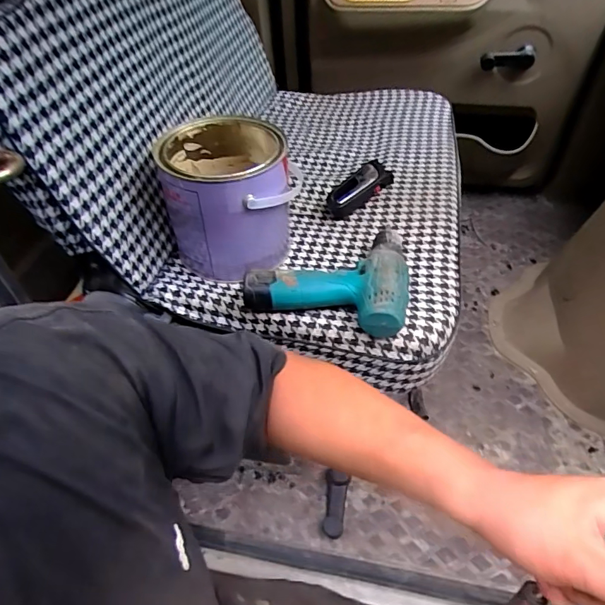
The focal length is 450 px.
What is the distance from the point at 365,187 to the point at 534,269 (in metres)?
0.56

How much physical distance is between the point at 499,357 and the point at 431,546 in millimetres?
393

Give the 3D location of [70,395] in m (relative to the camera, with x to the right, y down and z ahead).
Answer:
(-0.127, 0.051, 0.248)

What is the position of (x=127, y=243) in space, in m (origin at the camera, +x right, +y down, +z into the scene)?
(-0.210, -0.071, 0.543)

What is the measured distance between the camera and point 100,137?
0.51 metres

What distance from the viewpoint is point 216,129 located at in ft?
1.96

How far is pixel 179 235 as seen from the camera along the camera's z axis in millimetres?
594

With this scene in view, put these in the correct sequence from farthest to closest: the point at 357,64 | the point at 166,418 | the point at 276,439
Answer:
the point at 357,64 > the point at 276,439 > the point at 166,418

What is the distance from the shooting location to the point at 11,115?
16.26 inches

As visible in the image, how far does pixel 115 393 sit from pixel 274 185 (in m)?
0.33

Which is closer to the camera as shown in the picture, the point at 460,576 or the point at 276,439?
the point at 276,439

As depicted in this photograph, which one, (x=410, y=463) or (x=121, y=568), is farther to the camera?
(x=410, y=463)

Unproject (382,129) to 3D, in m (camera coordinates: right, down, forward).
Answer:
(0.155, -0.337, 0.878)

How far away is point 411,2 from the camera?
944 millimetres

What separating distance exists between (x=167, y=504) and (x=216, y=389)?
8.7 centimetres

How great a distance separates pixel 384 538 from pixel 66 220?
60.3cm

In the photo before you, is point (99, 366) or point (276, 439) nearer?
point (99, 366)

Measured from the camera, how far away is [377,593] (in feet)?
2.05

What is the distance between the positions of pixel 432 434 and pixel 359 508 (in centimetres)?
39.4

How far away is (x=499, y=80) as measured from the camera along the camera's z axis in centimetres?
103.5

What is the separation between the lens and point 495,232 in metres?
1.17

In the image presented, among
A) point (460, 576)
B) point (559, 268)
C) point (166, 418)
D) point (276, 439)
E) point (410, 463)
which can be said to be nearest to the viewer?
point (166, 418)

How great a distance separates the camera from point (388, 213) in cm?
68.9
